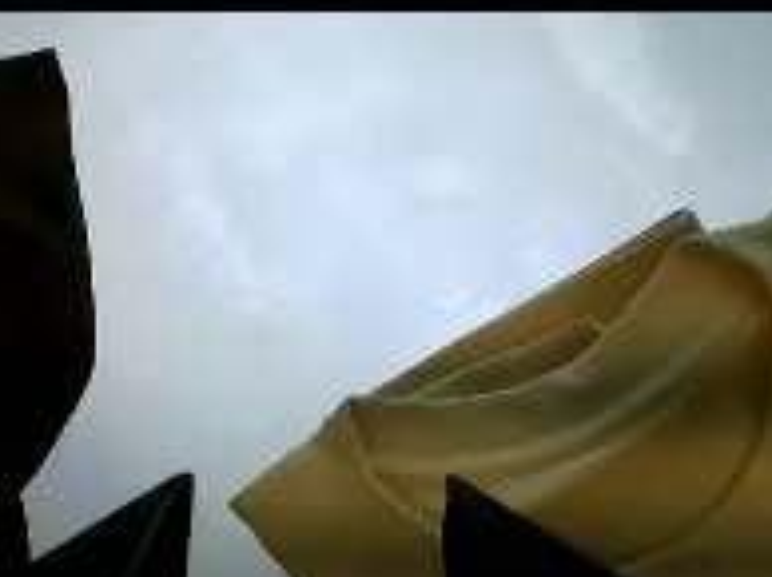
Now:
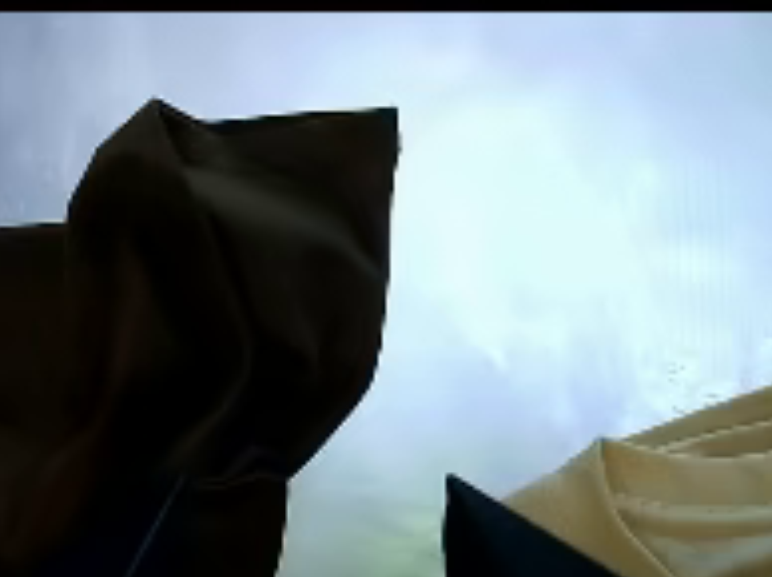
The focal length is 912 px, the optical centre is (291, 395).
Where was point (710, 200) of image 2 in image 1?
[428, 106]
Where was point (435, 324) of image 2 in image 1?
[151, 291]
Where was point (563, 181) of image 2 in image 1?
[265, 102]
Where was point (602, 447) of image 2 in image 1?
[351, 405]
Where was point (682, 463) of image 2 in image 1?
[437, 408]
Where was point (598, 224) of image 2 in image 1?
[313, 149]
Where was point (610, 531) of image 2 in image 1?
[373, 496]
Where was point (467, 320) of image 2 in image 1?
[186, 281]
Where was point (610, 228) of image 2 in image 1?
[326, 152]
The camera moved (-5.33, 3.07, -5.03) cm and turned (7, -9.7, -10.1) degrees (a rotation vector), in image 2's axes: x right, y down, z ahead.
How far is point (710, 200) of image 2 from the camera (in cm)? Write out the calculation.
Match in image 1: (428, 106)
Lens distortion: small
Corrected for the turn = (428, 106) rotated by (-7, 9.7, 10.1) degrees = (625, 257)
Parallax in x = 625 - 710 = -85 px
Pixels from centre = 625 - 291 = 334 px
Depth = (focal length * move right - pixels from centre * move ahead) / parallax = (912 * (-5.33) - 334 * (-5.03)) / (-85) = (-4860.96 - (-1680.02)) / (-85) = -3180.94 / (-85) = 37.4 cm
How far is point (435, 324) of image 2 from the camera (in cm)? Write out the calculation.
Match in image 1: (151, 291)
Lens distortion: small
Corrected for the turn = (151, 291) rotated by (-7, 9.7, 10.1) degrees = (317, 394)
Parallax in x = 317 - 435 = -118 px
Pixels from centre = 317 - 291 = 26 px
Depth = (focal length * move right - pixels from centre * move ahead) / parallax = (912 * (-5.33) - 26 * (-5.03)) / (-118) = (-4860.96 - (-130.78)) / (-118) = -4730.18 / (-118) = 40.1 cm
